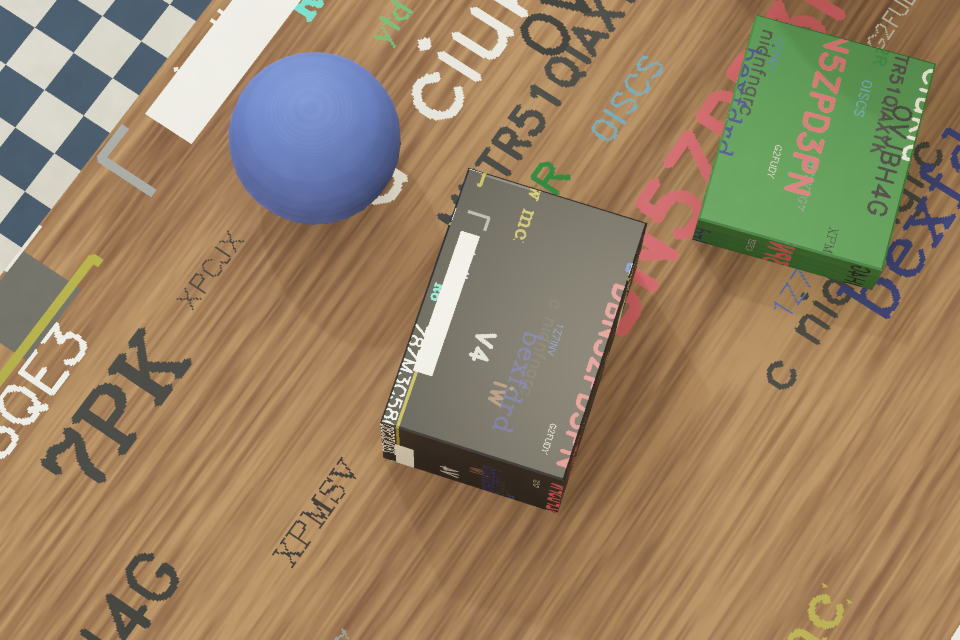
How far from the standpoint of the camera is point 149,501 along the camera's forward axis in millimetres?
983

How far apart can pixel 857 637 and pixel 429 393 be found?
0.190 m

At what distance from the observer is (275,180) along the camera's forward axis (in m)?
0.966

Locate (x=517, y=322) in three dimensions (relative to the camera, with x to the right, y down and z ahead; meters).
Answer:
(0.014, 0.001, 0.947)

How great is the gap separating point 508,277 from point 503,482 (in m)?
0.078

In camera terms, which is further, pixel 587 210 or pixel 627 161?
pixel 627 161

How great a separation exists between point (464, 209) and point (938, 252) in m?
0.197

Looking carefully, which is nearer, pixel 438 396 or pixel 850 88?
pixel 438 396

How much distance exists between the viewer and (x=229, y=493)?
98.5 cm

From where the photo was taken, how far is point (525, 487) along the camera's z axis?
3.148 ft

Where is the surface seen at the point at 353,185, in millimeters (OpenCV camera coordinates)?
(-48, -51, 970)

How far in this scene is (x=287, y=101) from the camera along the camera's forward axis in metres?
0.961

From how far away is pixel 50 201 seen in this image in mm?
1661

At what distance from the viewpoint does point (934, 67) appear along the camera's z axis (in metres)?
1.012

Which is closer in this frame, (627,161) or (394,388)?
(394,388)

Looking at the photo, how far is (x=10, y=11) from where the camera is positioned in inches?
66.87

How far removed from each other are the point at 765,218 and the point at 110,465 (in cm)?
27.1
